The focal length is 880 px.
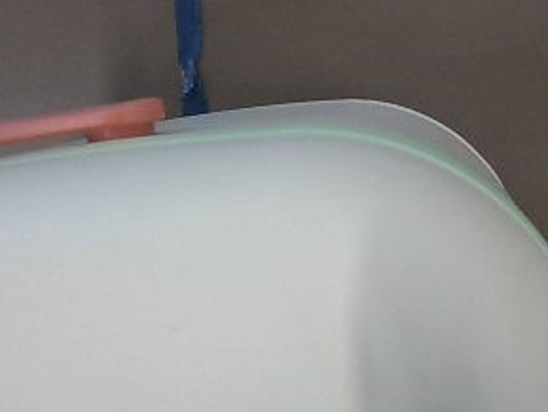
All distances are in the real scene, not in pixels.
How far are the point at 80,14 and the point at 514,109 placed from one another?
0.172m

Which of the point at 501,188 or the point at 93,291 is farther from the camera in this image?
the point at 501,188

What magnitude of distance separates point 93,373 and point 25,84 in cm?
19.9

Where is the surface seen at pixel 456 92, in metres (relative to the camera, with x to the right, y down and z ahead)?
(0.070, -0.044, 0.331)

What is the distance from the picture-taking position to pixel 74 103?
36.0cm

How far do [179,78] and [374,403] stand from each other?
0.199 meters

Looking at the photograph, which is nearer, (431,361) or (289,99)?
(431,361)

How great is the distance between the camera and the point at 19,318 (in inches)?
7.60

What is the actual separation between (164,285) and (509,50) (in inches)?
7.58

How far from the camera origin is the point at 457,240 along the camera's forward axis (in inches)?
6.97

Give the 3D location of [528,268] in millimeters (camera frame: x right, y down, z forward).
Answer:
(53, 13, 180)

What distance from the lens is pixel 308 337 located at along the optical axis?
182mm

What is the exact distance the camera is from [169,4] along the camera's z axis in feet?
1.132

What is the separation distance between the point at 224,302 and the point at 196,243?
0.044 feet

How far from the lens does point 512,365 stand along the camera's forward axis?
174 millimetres

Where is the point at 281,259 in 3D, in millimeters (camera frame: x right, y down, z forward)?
(2, 11, 181)

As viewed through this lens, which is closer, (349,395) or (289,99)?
(349,395)

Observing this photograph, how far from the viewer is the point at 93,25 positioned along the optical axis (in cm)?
35.3

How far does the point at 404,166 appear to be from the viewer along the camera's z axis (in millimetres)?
184

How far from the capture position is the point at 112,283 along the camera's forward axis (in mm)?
188

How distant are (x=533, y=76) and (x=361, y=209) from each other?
0.174 m
